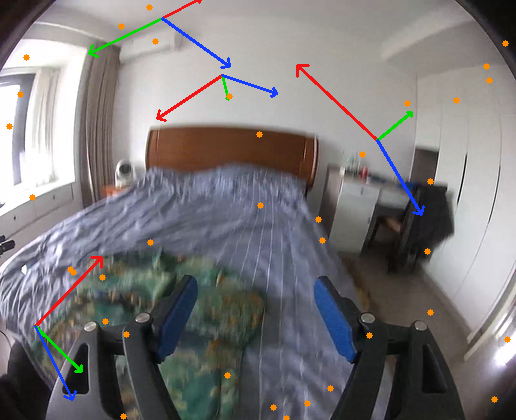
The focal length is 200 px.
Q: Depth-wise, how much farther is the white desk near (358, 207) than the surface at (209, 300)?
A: 1.18 m.
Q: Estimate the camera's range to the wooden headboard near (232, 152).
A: 1.86 m.
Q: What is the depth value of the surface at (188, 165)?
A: 1.90 m.
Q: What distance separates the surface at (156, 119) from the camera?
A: 1.87 m.
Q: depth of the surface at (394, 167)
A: 1.94 m.
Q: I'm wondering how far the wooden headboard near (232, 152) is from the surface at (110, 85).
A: 1.99 m.
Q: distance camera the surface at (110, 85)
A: 1.57 m.
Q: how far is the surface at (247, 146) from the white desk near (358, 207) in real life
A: 1.21 m.
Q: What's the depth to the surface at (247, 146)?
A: 1.85 m.
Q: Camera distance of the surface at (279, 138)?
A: 1.82 m.
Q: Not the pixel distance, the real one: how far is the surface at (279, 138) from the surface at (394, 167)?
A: 1.50 m.
